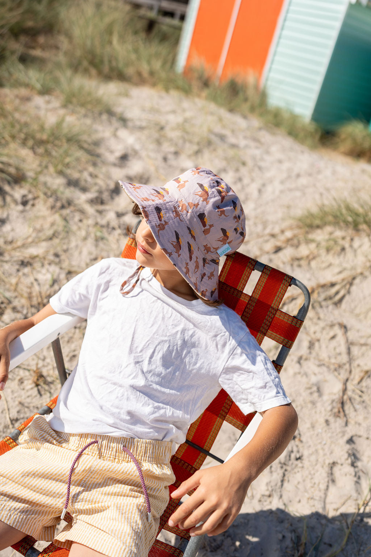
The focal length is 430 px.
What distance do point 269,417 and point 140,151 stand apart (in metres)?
3.41

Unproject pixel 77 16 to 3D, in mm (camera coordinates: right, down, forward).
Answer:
(-1556, -3765, 6254)

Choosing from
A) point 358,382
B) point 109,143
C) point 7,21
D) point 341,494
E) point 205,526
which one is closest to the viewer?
point 205,526

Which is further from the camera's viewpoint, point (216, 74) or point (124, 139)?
point (216, 74)

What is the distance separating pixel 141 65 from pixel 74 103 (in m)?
1.85

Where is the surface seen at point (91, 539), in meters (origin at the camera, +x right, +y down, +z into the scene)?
(-0.25, 0.71, 1.18)

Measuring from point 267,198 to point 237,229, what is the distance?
2.83 metres

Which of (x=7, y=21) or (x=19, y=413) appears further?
(x=7, y=21)

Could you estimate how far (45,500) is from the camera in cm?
128

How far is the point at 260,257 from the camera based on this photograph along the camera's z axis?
3340mm

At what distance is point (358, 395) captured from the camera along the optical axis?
2500mm

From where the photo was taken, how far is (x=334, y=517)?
6.45ft

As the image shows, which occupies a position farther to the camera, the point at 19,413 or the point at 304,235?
the point at 304,235

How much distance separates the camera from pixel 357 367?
264cm

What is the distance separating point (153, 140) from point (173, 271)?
321 cm

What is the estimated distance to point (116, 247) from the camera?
318cm

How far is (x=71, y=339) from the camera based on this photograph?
8.41 feet

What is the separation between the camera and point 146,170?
13.0 feet

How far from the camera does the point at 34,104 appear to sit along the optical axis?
4.31 metres

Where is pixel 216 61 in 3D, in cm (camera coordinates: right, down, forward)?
(52, -365, 733)

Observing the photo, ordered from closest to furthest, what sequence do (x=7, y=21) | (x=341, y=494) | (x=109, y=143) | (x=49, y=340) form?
(x=49, y=340) → (x=341, y=494) → (x=109, y=143) → (x=7, y=21)

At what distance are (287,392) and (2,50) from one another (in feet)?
16.1

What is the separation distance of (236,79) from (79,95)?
3.03 meters
